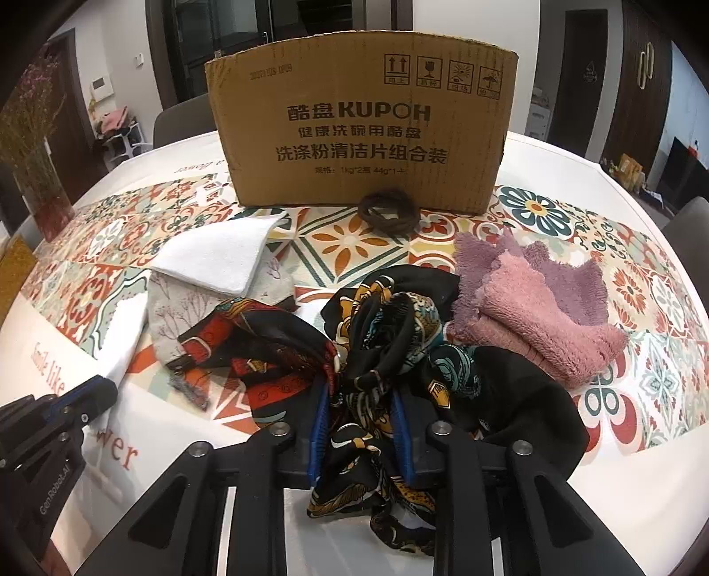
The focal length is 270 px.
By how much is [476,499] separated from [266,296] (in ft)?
0.48

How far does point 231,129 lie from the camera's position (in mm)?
169

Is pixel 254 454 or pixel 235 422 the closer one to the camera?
pixel 254 454

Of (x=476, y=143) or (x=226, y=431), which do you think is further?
(x=476, y=143)

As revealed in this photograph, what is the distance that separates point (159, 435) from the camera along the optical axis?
0.11 m

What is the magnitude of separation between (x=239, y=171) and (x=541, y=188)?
34.9 cm

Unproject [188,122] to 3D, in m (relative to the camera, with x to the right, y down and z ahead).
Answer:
(-0.493, -0.532, 0.543)

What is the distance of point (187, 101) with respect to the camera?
1.675 feet

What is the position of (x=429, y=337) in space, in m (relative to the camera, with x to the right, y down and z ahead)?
(0.027, 0.012, 0.101)

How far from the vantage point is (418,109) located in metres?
0.15

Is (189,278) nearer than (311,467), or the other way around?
(311,467)

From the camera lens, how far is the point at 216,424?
0.12m

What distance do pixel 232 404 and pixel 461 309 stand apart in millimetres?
138

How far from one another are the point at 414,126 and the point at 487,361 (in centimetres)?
16.3

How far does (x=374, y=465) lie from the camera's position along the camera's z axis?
0.08 m

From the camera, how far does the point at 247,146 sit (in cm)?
18.4

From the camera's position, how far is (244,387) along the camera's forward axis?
13.4cm
